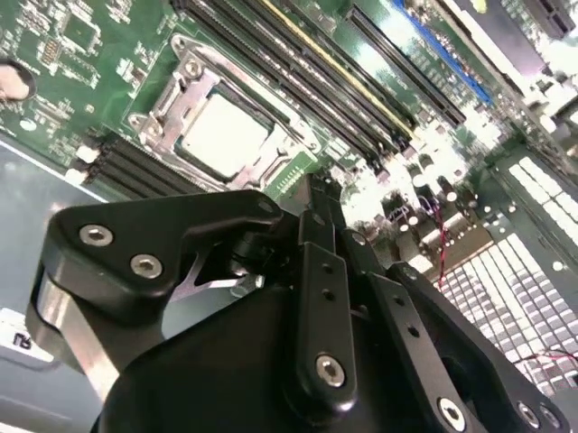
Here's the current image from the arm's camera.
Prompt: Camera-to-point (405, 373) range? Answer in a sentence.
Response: It's 7.1 centimeters away.

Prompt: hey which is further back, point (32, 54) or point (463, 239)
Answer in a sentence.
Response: Point (463, 239) is more distant.

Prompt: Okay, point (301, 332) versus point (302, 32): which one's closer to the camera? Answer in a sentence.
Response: Point (301, 332) is closest.

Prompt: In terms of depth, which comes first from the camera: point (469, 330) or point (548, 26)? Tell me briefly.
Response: Point (469, 330), I think.

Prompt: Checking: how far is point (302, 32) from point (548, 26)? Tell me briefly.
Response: roughly 12.1 centimeters

